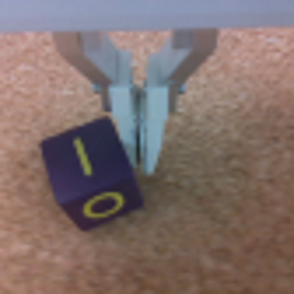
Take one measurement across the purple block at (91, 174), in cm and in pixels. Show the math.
Physical span: about 3.2 cm
Opposite edges: (53, 190), (128, 160)
Apparent span = sqrt((128 - 53)^2 + (190 - 160)^2) = 81 px
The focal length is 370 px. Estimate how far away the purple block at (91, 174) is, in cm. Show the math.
Distance from the camera = focal length * physical span / apparent span = 370 * 3.2 / 81 = 14.6 cm
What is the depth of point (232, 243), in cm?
17.5
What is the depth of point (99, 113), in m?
0.220
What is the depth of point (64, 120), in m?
0.219
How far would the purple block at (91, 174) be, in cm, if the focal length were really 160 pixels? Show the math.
Distance from the camera = focal length * physical span / apparent span = 160 * 3.2 / 81 = 6.3 cm
